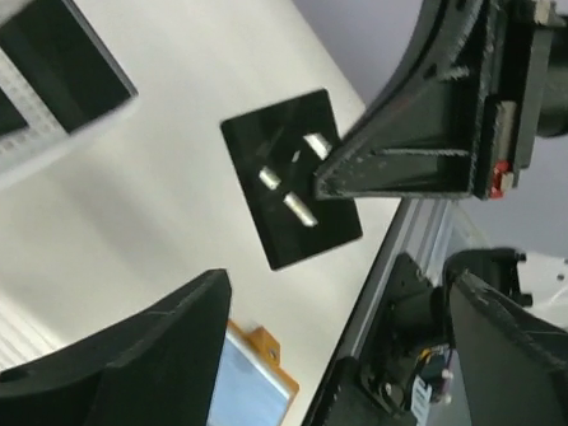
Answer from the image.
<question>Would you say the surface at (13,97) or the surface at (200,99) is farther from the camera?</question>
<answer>surface at (200,99)</answer>
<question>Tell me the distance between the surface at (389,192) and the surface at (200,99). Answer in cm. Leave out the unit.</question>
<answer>27.0</answer>
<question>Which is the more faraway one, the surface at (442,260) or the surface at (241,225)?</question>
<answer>surface at (442,260)</answer>
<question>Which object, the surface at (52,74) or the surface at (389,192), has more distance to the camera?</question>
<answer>surface at (52,74)</answer>
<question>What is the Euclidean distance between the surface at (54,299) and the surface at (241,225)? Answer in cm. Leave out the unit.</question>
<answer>17.1</answer>
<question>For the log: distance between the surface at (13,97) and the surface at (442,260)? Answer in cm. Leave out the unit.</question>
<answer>53.2</answer>
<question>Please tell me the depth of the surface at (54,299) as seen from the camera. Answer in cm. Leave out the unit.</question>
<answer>31.7</answer>
